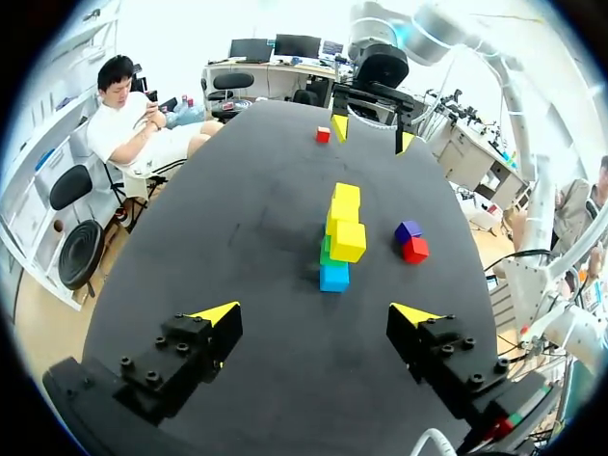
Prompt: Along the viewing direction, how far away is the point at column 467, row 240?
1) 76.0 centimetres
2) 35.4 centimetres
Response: 2)

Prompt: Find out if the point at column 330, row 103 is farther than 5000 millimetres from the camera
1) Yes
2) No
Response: 2)

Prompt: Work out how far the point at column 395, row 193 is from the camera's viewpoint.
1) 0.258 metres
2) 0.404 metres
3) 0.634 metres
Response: 2)

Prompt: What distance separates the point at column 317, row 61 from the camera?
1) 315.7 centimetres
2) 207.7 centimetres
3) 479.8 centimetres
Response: 2)

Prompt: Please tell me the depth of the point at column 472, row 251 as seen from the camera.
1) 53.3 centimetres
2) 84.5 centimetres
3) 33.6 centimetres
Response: 3)

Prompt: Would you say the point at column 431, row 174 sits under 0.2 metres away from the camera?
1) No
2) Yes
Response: 1)

